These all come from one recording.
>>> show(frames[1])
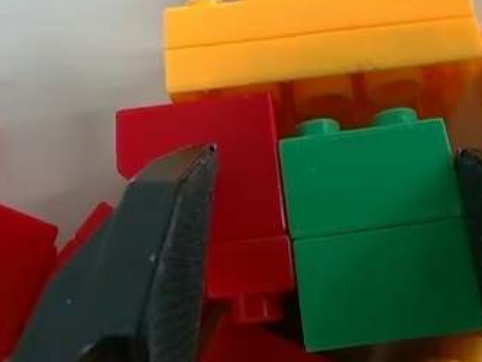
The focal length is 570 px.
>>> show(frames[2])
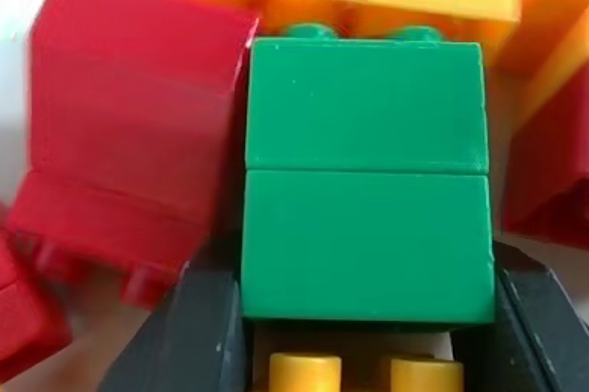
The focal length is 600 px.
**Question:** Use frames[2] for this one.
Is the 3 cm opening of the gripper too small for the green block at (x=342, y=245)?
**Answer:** No

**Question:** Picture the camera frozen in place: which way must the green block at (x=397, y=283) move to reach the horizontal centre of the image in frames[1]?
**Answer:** Left

